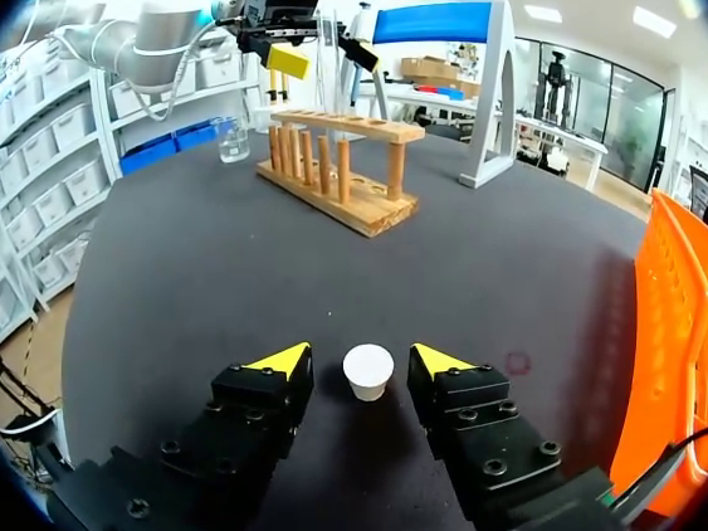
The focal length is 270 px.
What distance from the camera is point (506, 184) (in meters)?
0.315

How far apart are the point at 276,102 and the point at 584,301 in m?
1.904

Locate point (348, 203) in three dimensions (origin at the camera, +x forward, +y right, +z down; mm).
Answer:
(243, -5, -58)

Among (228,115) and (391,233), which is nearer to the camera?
(391,233)

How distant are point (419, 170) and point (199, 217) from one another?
29.4 centimetres

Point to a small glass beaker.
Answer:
[233, 140]

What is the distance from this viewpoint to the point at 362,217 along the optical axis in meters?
0.223

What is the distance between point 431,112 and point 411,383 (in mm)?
3645

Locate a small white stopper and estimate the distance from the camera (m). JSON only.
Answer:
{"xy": [369, 369], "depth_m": 0.106}

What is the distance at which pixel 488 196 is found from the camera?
0.282 m

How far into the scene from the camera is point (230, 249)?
0.719ft

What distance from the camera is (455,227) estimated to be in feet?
0.767

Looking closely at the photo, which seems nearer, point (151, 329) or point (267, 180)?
point (151, 329)

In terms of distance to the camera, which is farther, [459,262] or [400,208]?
[400,208]

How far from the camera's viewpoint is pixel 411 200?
244 millimetres

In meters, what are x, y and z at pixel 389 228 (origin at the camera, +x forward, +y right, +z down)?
(0.235, 0.031, -0.033)

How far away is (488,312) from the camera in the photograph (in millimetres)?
156

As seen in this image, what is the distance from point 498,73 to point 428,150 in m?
0.209

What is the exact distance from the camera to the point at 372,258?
0.668ft
